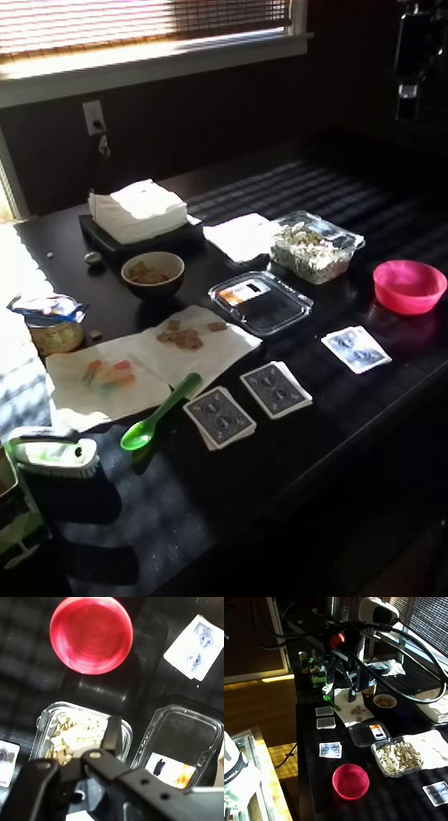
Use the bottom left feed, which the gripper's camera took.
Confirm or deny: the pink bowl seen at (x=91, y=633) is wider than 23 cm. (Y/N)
N
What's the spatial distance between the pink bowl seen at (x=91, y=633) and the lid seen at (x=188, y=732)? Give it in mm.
About 246 mm, straight-line.
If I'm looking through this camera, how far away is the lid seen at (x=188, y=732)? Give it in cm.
Roughly 52.7 cm.
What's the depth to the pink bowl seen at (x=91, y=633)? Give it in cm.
47.1 cm from the camera.
